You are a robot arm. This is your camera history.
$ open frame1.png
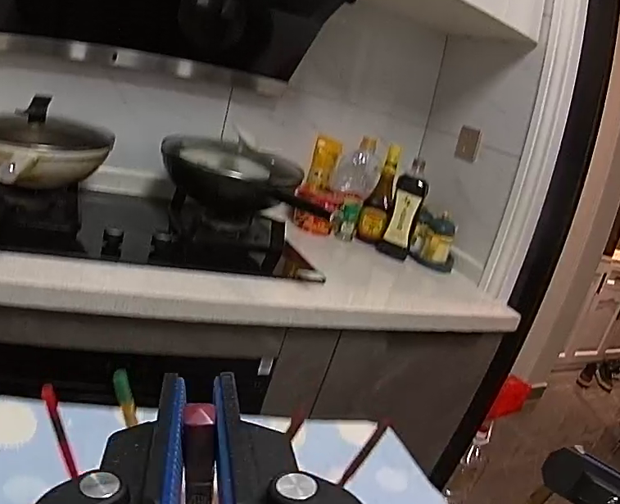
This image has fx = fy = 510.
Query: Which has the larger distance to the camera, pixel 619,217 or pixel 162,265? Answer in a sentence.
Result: I think pixel 619,217.
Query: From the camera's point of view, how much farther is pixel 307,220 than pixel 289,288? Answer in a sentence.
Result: My estimate is 37 cm.
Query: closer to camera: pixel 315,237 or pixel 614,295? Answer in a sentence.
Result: Pixel 315,237 sits closer.
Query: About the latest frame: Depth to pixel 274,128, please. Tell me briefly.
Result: 137 cm from the camera.
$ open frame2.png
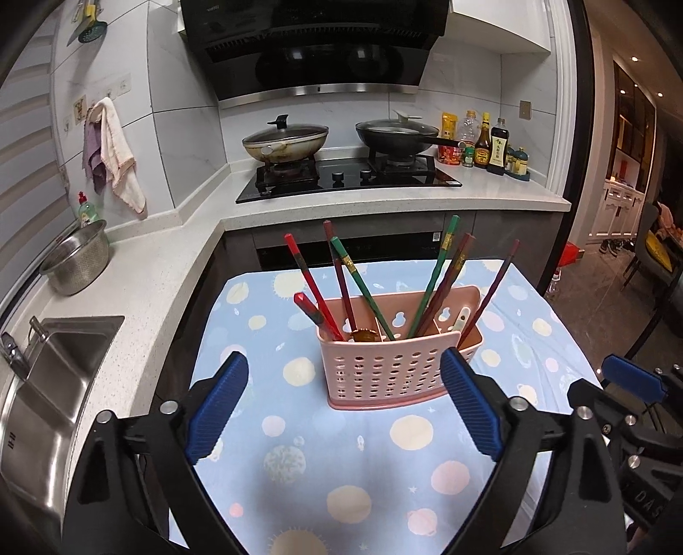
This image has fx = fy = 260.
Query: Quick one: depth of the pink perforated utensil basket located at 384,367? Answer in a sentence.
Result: Its depth is about 25 cm.
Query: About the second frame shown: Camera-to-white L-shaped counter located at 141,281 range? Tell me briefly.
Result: About 45 cm from the camera.
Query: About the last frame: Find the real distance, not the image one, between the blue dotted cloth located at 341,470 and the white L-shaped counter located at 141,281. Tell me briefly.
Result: ~53 cm
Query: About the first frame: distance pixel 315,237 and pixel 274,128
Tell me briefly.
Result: approx 33 cm
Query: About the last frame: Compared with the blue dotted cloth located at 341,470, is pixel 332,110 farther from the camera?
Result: yes
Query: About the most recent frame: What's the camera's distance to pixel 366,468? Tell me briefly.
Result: About 25 cm from the camera.
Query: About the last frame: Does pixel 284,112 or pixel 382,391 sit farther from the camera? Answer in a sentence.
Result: Pixel 284,112 is the farther one.
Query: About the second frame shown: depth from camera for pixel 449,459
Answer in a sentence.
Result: The depth is 24 cm.
